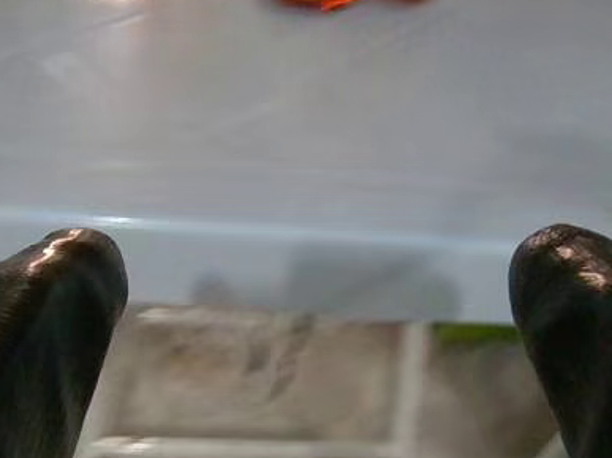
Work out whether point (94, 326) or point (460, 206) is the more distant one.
Point (460, 206).
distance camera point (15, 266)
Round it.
8 cm.
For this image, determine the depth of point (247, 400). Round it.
104 cm.
